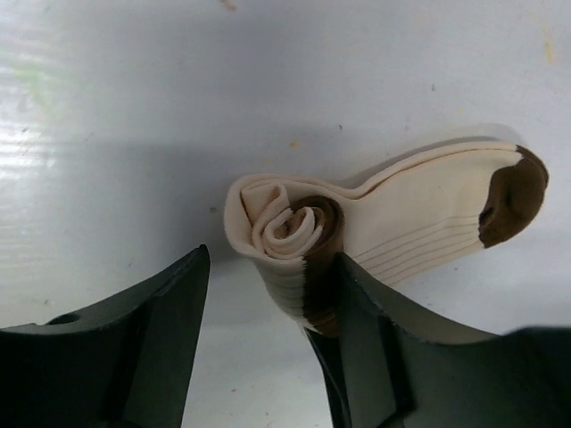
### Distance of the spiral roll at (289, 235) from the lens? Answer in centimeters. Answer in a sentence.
The spiral roll at (289, 235) sits about 14.2 cm away.

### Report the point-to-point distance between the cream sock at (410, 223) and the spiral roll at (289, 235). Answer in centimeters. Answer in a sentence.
The distance is about 8.0 cm.

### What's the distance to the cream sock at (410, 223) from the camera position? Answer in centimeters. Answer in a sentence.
The cream sock at (410, 223) sits about 18.8 cm away.

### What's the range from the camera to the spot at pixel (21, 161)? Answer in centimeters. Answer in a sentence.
It's roughly 11.3 cm from the lens.

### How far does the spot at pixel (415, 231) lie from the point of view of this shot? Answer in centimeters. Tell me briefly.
Close to 19.2 cm.

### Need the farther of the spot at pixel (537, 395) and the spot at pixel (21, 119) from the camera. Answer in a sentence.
That would be the spot at pixel (21, 119).

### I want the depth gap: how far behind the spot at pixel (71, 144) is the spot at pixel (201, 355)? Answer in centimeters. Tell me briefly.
7.1 cm, approximately.

